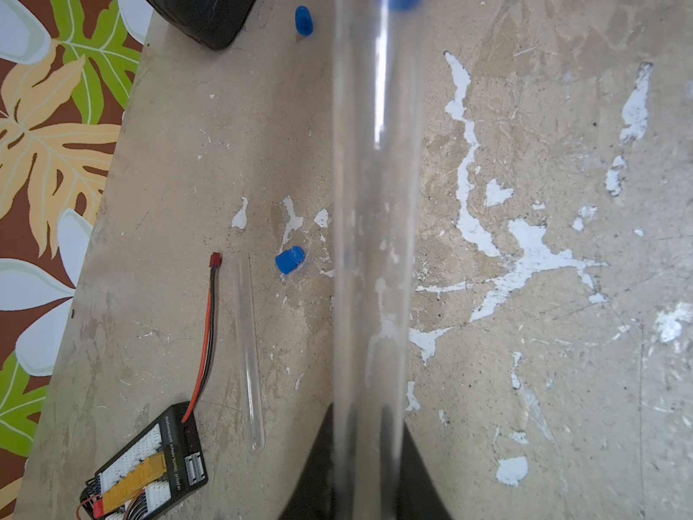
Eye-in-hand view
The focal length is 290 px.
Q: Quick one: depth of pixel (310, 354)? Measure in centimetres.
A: About 22.1cm
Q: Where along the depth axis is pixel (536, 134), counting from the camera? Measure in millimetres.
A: About 165mm
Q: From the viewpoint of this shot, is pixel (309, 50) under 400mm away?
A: Yes
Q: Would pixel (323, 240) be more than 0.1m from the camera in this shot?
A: Yes
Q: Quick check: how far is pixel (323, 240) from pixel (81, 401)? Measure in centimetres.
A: About 39.1cm
